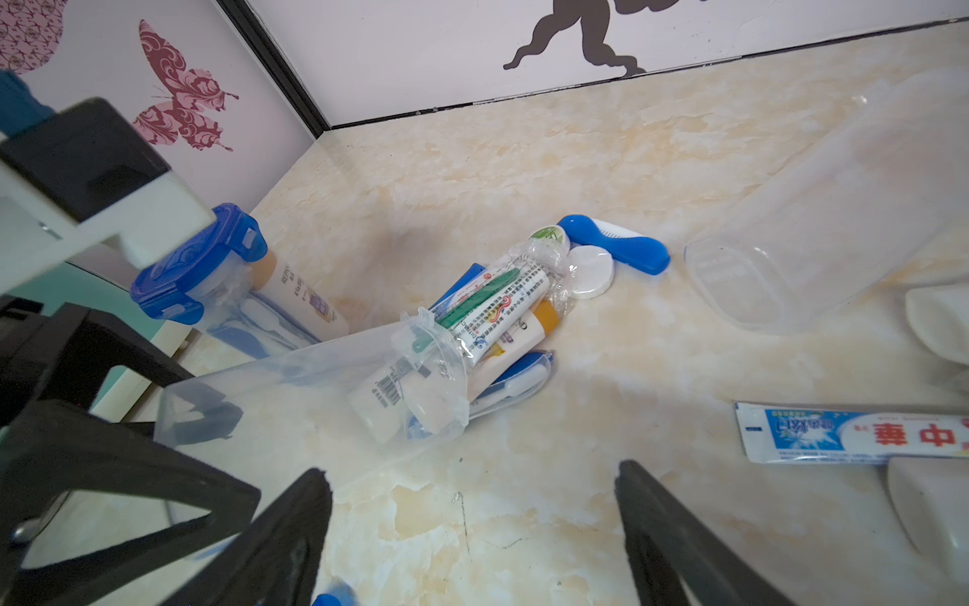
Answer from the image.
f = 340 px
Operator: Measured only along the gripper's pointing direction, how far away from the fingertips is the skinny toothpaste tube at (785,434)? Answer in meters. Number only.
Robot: 0.064
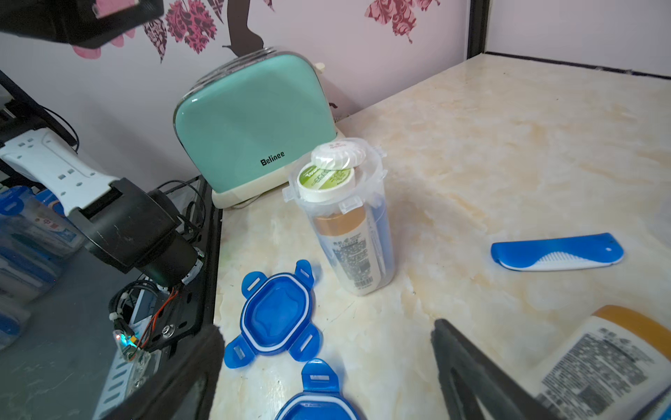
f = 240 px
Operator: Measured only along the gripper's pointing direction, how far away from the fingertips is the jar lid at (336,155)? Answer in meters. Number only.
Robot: 0.117
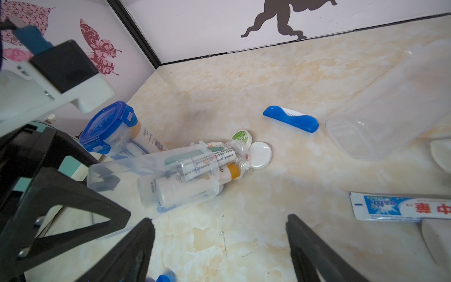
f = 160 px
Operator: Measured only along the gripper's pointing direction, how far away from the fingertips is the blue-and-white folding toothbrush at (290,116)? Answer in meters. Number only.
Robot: 0.212
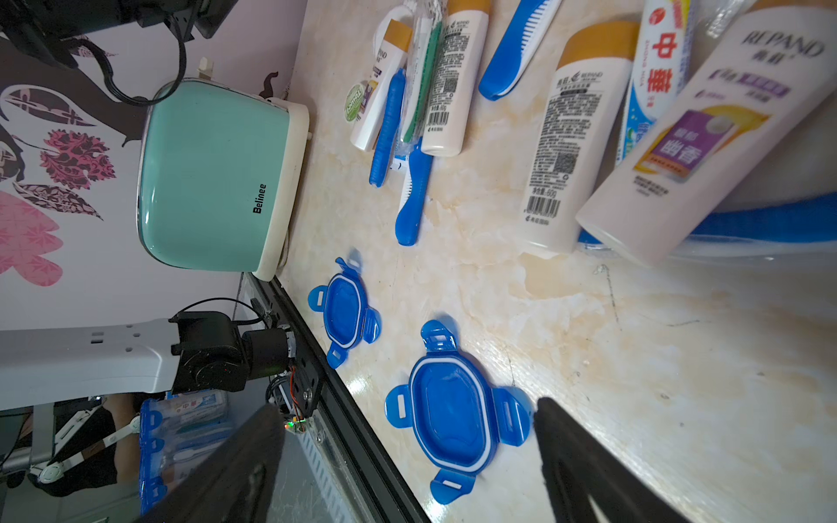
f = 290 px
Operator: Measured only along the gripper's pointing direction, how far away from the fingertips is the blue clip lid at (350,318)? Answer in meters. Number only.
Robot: 0.219
